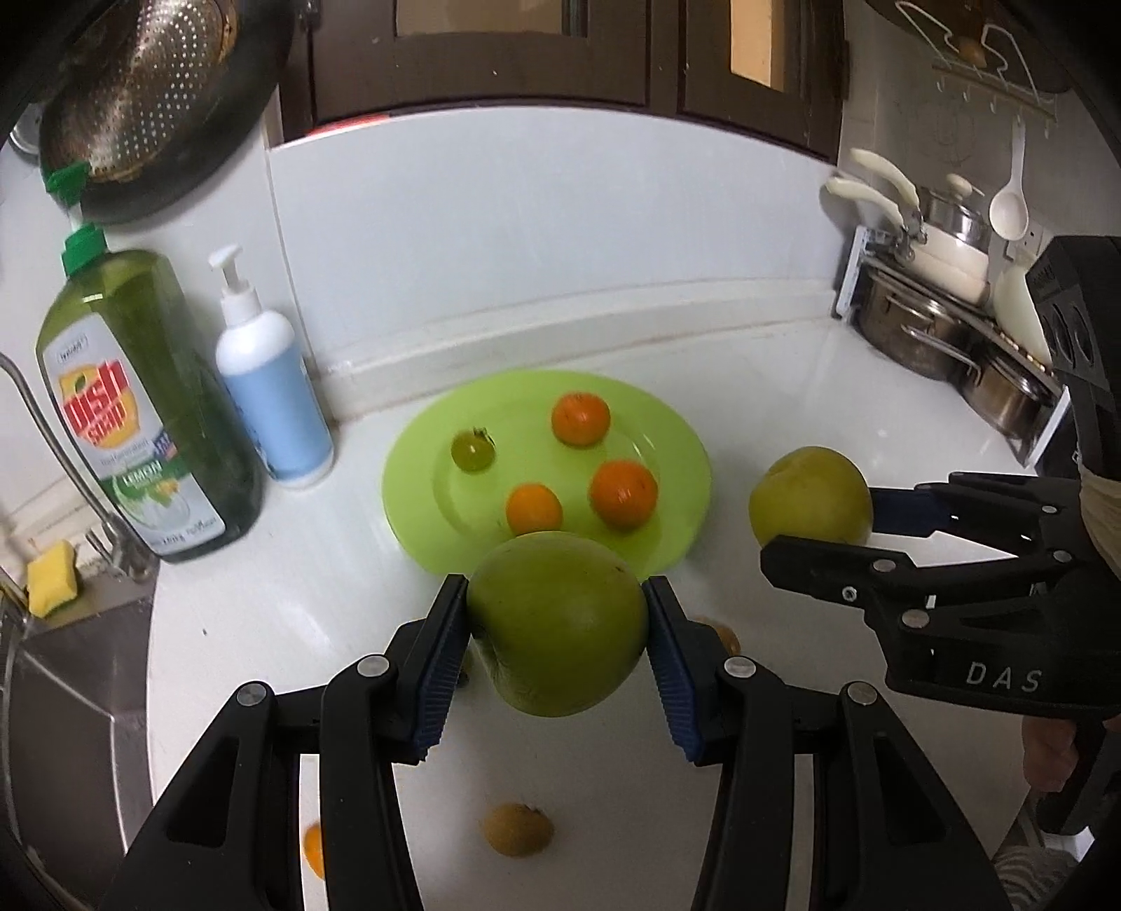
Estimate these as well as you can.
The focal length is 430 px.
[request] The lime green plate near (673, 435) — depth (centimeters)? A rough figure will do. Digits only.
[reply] 31
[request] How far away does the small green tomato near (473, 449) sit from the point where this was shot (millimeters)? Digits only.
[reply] 284
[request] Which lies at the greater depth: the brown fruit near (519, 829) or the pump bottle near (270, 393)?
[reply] pump bottle
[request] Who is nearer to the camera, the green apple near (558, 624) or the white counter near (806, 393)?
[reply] green apple
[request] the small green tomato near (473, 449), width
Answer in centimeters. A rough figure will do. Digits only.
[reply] 3
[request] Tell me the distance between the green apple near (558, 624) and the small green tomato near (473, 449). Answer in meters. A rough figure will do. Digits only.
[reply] 0.21
